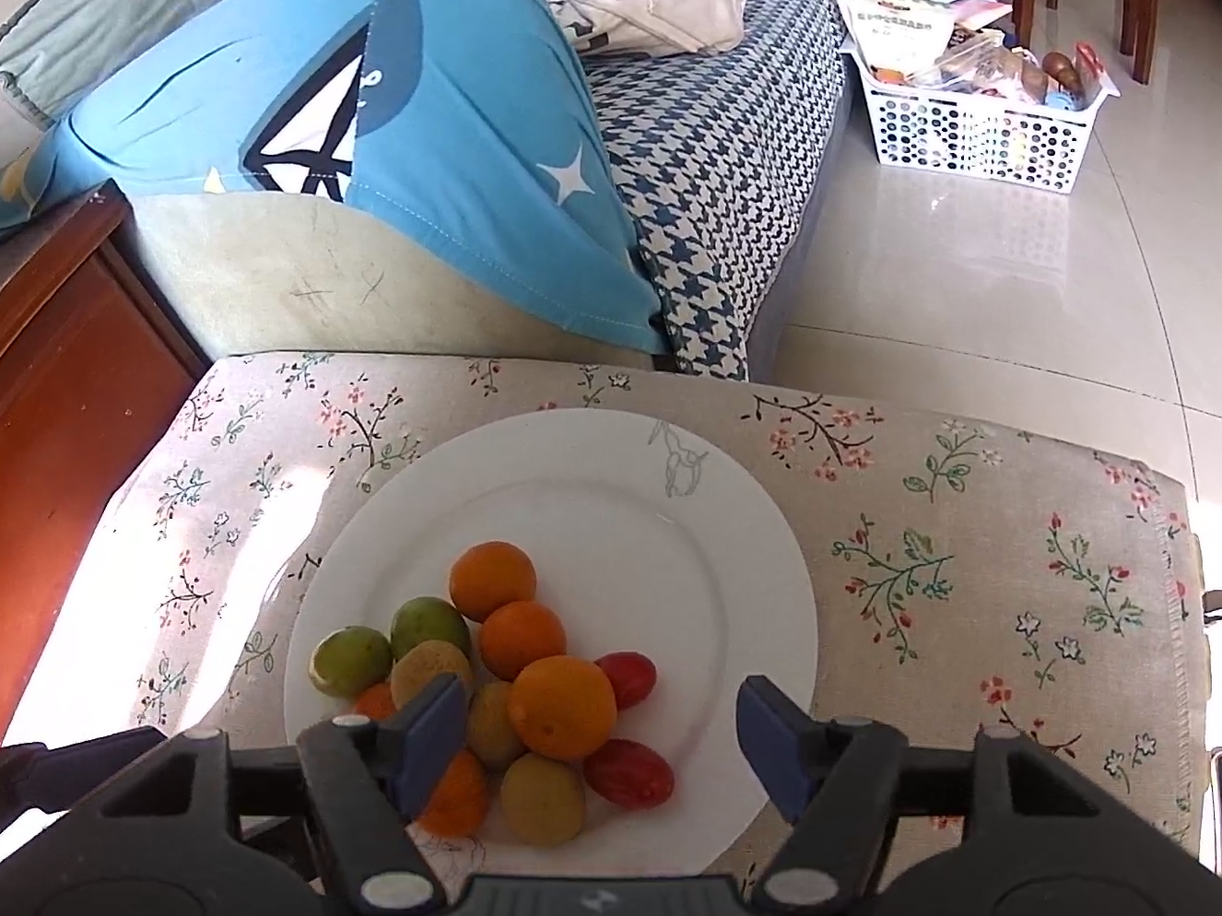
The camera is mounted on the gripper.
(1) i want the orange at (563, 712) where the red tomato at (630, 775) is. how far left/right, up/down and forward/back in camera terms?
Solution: 2.0cm right, 2.1cm down, 0.2cm forward
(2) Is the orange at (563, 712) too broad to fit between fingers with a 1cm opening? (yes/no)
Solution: Yes
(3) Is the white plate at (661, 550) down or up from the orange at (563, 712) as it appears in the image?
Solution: Up
